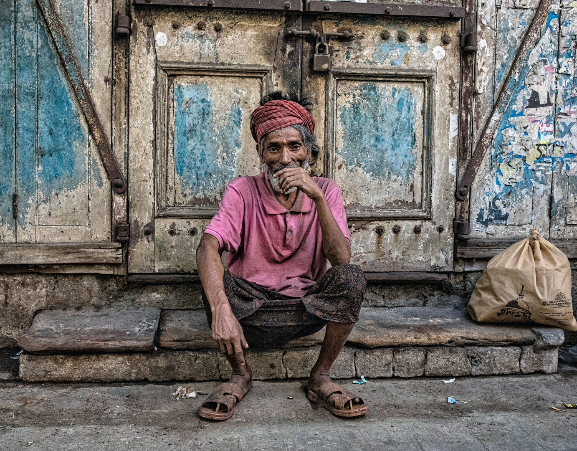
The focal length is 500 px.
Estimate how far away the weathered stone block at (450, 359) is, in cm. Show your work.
Endpoints: (424, 365), (470, 365)
Real span ≈ 26.9 cm
Span in the image = 470 − 424 = 46 px
Distance = focal length × real span / span in the image = 500 × 26.9 / 46 = 292.4 cm
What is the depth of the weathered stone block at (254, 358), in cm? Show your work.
Endpoints: (218, 364), (283, 364)
Real span ≈ 36.4 cm
Span in the image = 283 − 218 = 65 px
Distance = focal length × real span / span in the image = 500 × 36.4 / 65 = 280.0 cm
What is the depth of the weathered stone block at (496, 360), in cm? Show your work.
Endpoints: (466, 351), (521, 351)
Real span ≈ 32.6 cm
Span in the image = 521 − 466 = 55 px
Distance = focal length × real span / span in the image = 500 × 32.6 / 55 = 296.4 cm
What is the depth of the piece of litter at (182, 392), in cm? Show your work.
Endpoints: (171, 393), (195, 391)
Real span ≈ 12.5 cm
Span in the image = √((195 − 171)² + (393 − 391)²) = 24 px
Distance = focal length × real span / span in the image = 500 × 12.5 / 24 = 260.4 cm
